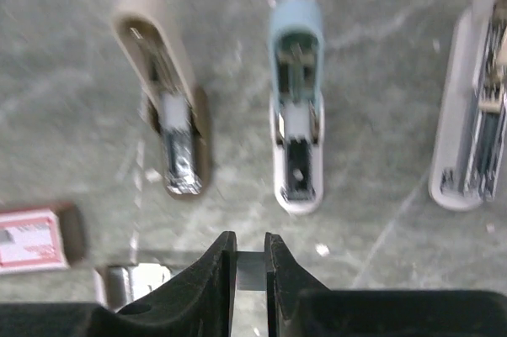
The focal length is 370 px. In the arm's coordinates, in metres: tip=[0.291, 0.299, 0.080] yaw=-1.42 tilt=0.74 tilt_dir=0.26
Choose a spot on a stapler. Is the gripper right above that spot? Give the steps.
Stapler: at (295, 44)
Spot straight below the gripper: (269, 213)
Gap right in the picture ~ 0.016 m
Gap up in the picture ~ 0.079 m
Picture right, in the arm's axes = (cos(yaw), sin(yaw)) = (cos(-1.42), sin(-1.42)) = (0.150, -0.989)
Picture up, in the arm's axes = (-sin(yaw), cos(yaw)) = (0.989, 0.150)
Move = gap right * picture right + gap up * picture up = 0.016 * (0.150, -0.989) + 0.079 * (0.989, 0.150) = (0.081, -0.004) m
Goal = tip + move = (0.291, 0.299) + (0.081, -0.004) = (0.372, 0.295) m
Length of the move = sqrt(0.081**2 + (-0.004)**2) = 0.081 m
Lined up (within 0.02 m)? 0.081 >= 0.02, so no
